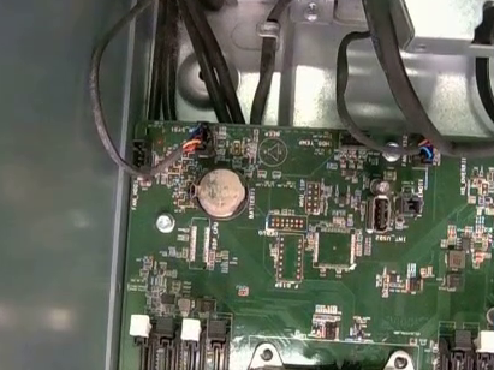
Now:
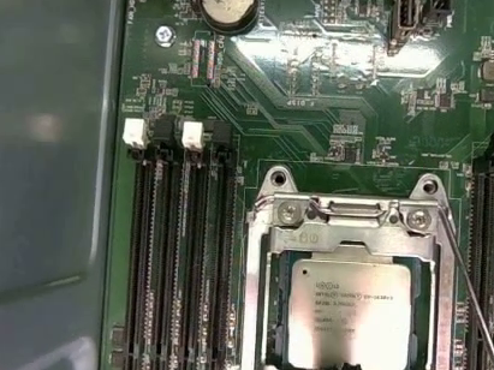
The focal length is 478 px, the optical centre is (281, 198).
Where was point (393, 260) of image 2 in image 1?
out of view
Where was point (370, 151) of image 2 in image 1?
[348, 329]
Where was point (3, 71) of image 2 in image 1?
[30, 342]
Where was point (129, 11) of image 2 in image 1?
[132, 198]
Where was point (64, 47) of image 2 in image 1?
[77, 274]
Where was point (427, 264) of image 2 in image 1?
out of view
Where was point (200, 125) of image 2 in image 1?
[196, 322]
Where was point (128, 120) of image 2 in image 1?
[133, 316]
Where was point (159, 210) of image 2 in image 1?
out of view
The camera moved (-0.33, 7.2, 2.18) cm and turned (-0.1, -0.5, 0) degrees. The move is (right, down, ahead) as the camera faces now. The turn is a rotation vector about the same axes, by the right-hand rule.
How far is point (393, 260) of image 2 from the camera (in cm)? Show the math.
Match in image 1: out of view, so can't triangulate
Depth by eye ≈ 16.9 cm
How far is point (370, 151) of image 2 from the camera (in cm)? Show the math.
Match in image 1: (348, 329)
Lens distortion: small
Without the rotation = (348, 329) rotated by (0.1, 0.5, 0) degrees = (352, 328)
Shift in y = 328 − 151 = 177 px
Pixels from centre = 328 − 198 = 130 px
Depth = (focal length × move down − pixels from centre × move ahead) / shift = (478 × 7.2 − 130 × 2.18) / 177 = (3441.6 − 283.4) / 177 = 3158.2 / 177 = 17.8 cm
